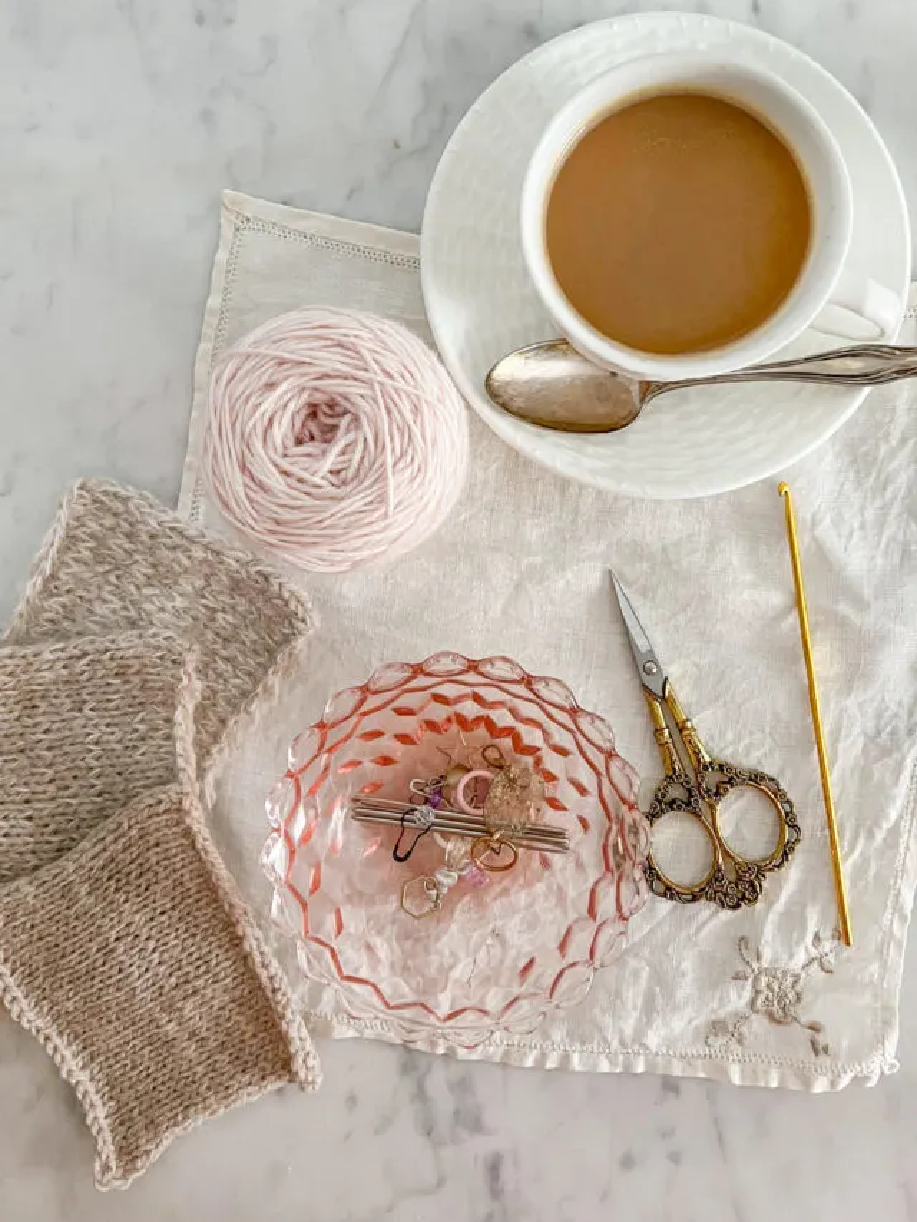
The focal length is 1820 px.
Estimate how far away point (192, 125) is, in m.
0.63
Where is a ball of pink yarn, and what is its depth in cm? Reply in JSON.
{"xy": [335, 439], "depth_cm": 56.8}
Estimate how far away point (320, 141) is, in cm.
63.0
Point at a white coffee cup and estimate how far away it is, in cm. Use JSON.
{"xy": [826, 198], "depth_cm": 53.3}
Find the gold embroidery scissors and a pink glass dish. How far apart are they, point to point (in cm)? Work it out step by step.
Gold embroidery scissors: pixel (701, 790), depth ≈ 60.7 cm
Pink glass dish: pixel (474, 926), depth ≈ 57.6 cm
Offset across the image ≈ 8.6 cm
Depth offset = 60.7 − 57.6 = 3.1 cm
Straight-line distance = √(offset across the image² + depth offset²) = √(8.6² + 3.1²) = 9.1 cm
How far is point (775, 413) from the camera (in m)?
0.57
